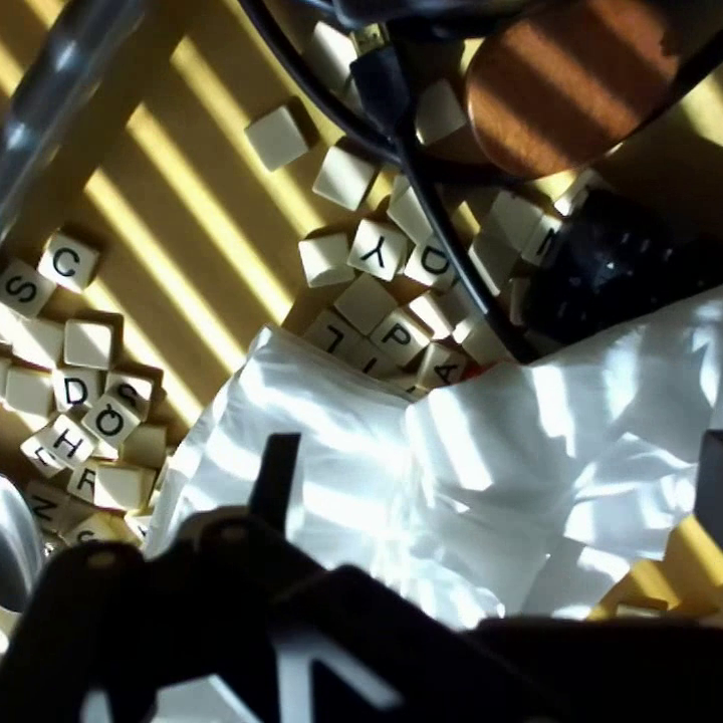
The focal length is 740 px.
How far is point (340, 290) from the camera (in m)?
0.289
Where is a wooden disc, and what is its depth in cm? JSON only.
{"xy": [573, 73], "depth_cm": 23.8}
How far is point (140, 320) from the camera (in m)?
0.298
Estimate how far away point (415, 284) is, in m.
0.286
